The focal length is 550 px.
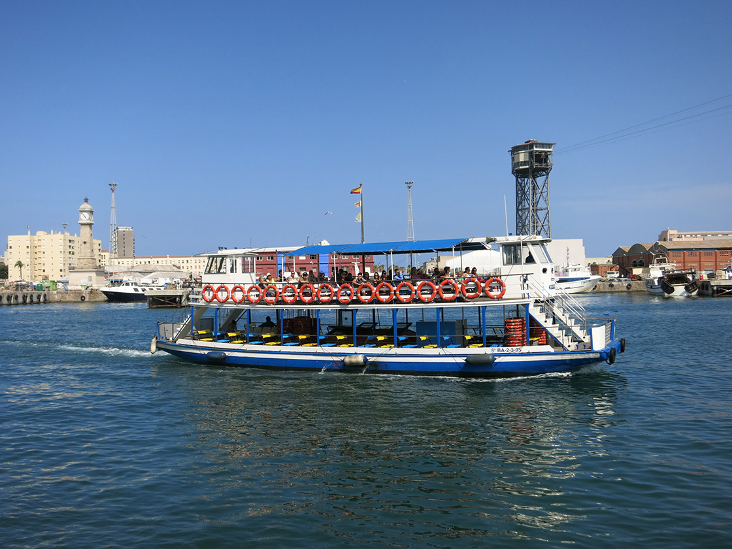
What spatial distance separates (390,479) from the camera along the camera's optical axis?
1323 centimetres

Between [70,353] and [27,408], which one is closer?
[27,408]

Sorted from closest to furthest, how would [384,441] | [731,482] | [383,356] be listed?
[731,482] → [384,441] → [383,356]

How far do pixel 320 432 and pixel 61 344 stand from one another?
30.7m

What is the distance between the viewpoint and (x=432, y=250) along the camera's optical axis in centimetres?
2517

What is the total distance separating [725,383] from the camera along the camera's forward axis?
22.6 metres

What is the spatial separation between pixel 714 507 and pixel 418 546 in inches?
248

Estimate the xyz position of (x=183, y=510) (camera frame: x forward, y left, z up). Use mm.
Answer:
(11867, 3918, -5085)

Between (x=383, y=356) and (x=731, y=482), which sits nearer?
(x=731, y=482)

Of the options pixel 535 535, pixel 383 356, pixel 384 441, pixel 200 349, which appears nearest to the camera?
pixel 535 535

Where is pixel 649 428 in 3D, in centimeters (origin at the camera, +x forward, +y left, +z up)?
(1678, -862, -468)

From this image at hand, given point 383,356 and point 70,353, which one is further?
point 70,353

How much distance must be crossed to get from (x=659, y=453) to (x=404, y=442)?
6763 millimetres

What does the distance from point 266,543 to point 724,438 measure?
13045mm

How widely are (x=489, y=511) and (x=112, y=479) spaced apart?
361 inches

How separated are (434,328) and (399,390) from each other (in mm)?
4121

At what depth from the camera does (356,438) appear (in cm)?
1625

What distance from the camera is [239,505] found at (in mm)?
12047

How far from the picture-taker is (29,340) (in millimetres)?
42438

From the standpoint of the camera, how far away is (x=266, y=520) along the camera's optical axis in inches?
445

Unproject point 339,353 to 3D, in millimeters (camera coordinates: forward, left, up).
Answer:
(25125, 1206, -3589)

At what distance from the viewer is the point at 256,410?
19.8 m

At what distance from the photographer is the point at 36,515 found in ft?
38.8
